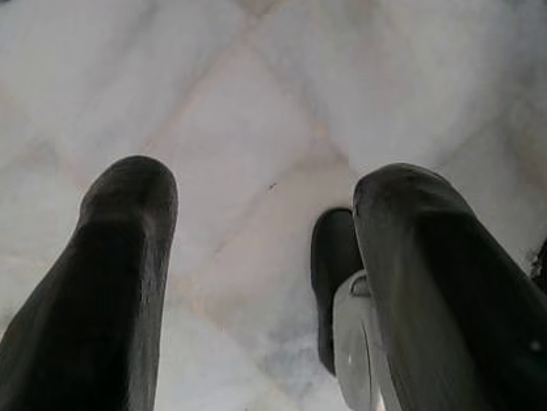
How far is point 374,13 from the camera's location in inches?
24.71

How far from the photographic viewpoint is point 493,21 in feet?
2.08

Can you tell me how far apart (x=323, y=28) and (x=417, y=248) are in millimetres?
591

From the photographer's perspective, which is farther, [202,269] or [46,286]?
[202,269]

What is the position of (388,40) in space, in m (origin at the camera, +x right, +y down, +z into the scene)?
(0.137, -0.196, 0.631)

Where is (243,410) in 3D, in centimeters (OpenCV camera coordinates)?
(-3.7, 24.3, 65.4)

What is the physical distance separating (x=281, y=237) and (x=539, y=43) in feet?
1.24

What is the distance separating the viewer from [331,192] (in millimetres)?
639

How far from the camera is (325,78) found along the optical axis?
630mm

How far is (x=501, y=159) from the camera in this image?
64.6cm

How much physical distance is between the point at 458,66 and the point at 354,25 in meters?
0.13

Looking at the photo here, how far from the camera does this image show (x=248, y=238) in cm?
63.8

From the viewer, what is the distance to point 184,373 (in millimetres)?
649

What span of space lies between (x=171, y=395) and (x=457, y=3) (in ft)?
1.90

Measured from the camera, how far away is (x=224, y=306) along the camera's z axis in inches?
25.36

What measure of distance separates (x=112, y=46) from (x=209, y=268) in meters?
0.29

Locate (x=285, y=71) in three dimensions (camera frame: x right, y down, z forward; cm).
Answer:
(1.4, -15.9, 62.8)

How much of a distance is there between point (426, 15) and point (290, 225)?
0.971 feet

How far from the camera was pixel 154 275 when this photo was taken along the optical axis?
80 millimetres

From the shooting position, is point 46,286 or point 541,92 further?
point 541,92

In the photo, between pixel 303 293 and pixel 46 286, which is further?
pixel 303 293
